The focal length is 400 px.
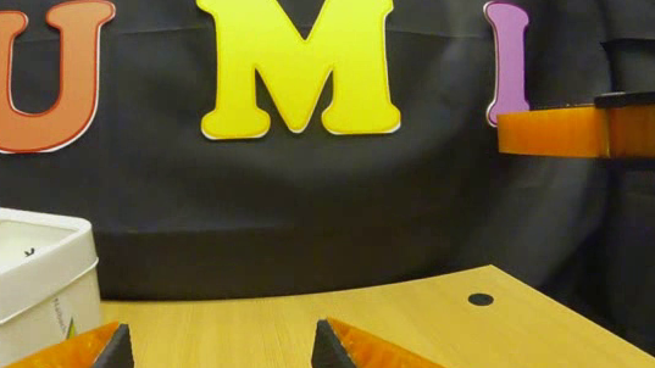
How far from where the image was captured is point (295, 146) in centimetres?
63.2

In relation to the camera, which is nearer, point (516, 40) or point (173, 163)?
point (173, 163)

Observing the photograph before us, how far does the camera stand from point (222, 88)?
58.4cm

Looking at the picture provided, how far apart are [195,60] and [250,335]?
50.8cm

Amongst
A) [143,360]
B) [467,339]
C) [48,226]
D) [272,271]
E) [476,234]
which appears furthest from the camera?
[476,234]

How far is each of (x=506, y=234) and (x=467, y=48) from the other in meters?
0.450

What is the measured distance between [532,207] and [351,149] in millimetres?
484

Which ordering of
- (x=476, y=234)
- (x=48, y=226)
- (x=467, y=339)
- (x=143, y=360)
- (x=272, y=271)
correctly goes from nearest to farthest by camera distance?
(x=48, y=226)
(x=143, y=360)
(x=467, y=339)
(x=272, y=271)
(x=476, y=234)

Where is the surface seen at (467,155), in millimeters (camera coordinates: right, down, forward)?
(278, -59, 731)

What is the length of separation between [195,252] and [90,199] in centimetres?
20.3

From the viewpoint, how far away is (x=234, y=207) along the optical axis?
0.617 metres

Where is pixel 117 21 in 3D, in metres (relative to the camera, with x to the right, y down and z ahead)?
(-0.328, -0.306, 0.516)

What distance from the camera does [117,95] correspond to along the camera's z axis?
53.6 cm

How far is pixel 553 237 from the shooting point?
862 millimetres

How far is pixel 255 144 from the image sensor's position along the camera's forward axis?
0.613 meters

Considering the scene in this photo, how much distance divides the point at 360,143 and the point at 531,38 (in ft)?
1.687

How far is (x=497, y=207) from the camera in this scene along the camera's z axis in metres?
0.782

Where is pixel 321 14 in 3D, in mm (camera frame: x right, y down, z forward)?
(3, -328, 612)

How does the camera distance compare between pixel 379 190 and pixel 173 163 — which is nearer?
pixel 173 163

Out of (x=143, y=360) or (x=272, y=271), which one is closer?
(x=143, y=360)

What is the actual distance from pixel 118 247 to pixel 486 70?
77.9 centimetres

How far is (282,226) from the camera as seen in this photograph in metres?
0.646

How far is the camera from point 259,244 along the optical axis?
0.641 meters
